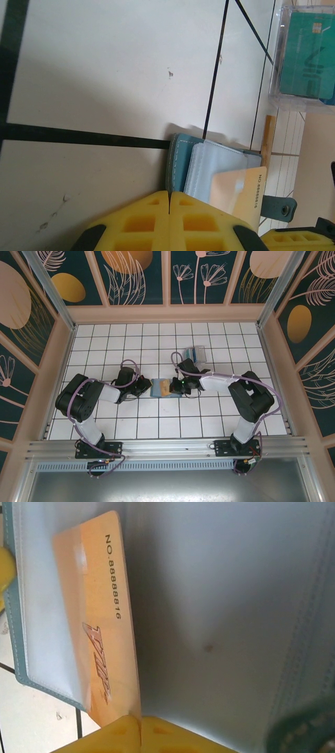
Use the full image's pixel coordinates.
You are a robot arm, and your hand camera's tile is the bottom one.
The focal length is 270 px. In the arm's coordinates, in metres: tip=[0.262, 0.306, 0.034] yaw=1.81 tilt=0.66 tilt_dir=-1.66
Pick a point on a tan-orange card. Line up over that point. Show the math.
Tan-orange card: at (94, 611)
Where the gripper would land: (175, 703)
Offset right in the picture ≈ -0.020 m
Offset up in the picture ≈ 0.040 m
Picture right, in the arm's axes = (cos(yaw), sin(yaw)) = (cos(1.81), sin(1.81)) = (-0.237, 0.972)
Picture up, in the arm's axes = (-sin(yaw), cos(yaw)) = (-0.972, -0.237)
Move = offset right × picture right + offset up × picture up = -0.020 × (-0.237, 0.972) + 0.040 × (-0.972, -0.237) = (-0.034, -0.029) m
New position = tip + move = (0.262, 0.306) + (-0.034, -0.029) = (0.228, 0.277) m
Length of the move = √((-0.034)² + (-0.029)²) = 0.045 m
Lined up before moving (within 0.02 m)? 0.045 ≥ 0.02, so no
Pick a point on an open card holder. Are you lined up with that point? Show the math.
Open card holder: at (225, 600)
Where the gripper would land: (175, 703)
Offset right in the picture ≈ 0.019 m
Offset up in the picture ≈ 0.043 m
Picture right, in the arm's axes = (cos(yaw), sin(yaw)) = (cos(1.81), sin(1.81)) = (-0.237, 0.972)
Picture up, in the arm's axes = (-sin(yaw), cos(yaw)) = (-0.972, -0.237)
Move = offset right × picture right + offset up × picture up = 0.019 × (-0.237, 0.972) + 0.043 × (-0.972, -0.237) = (-0.046, 0.008) m
New position = tip + move = (0.262, 0.306) + (-0.046, 0.008) = (0.216, 0.314) m
Length of the move = √((-0.046)² + 0.008²) = 0.047 m
Lined up (within 0.02 m)? 0.047 ≥ 0.02, so no
